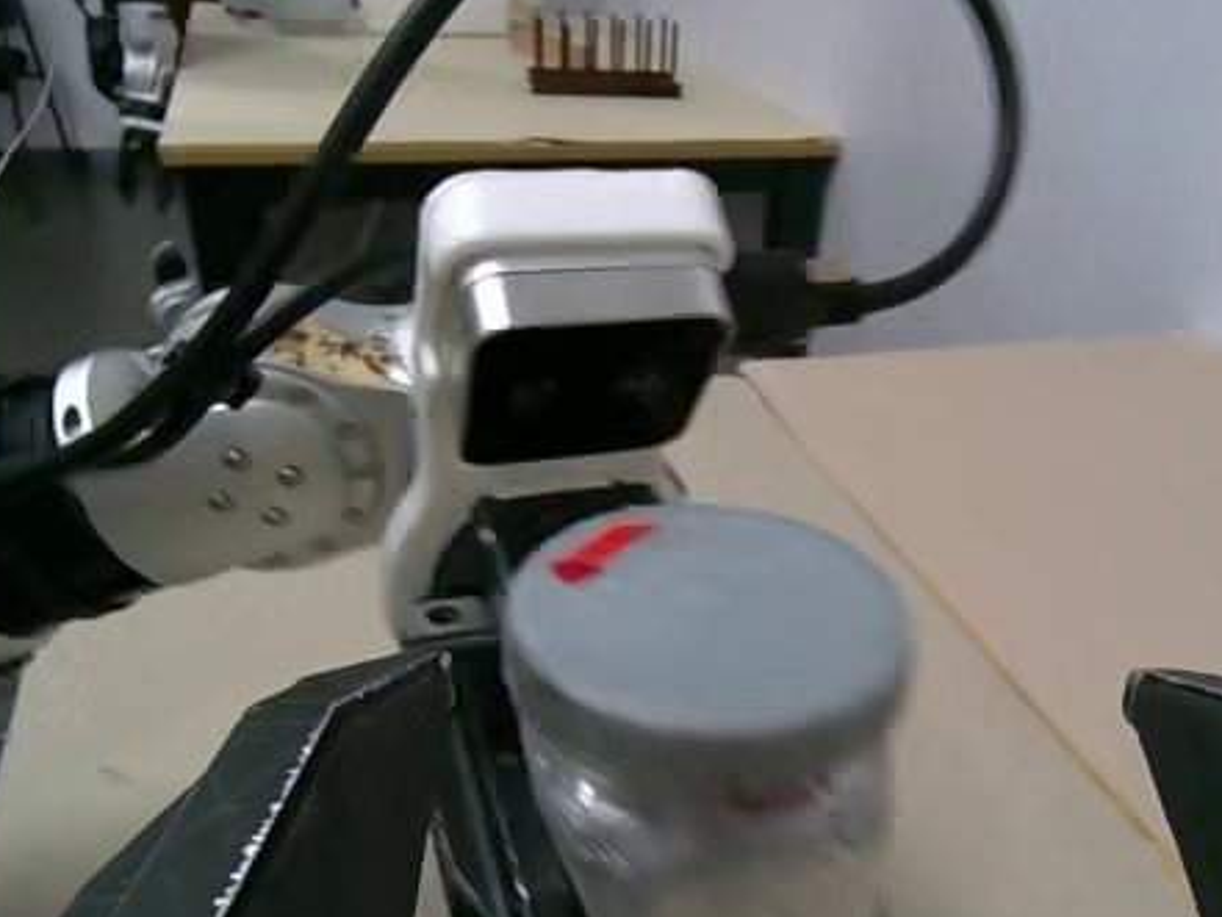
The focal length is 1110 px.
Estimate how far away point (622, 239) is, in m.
0.166
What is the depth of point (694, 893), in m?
0.117
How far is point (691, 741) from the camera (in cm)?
10.9
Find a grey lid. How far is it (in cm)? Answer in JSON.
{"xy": [683, 635], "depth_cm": 11.9}
